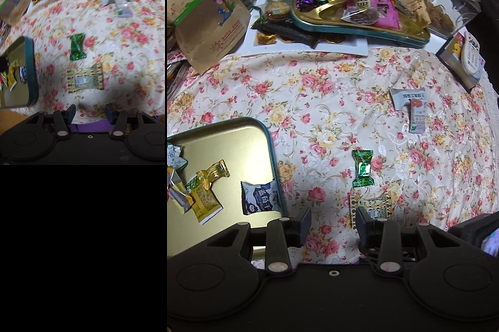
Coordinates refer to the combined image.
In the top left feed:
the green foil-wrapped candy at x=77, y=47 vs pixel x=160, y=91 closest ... pixel x=160, y=91
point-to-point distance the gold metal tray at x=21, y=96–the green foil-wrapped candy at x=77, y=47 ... 22.5 centimetres
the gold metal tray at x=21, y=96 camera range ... 25.0 centimetres
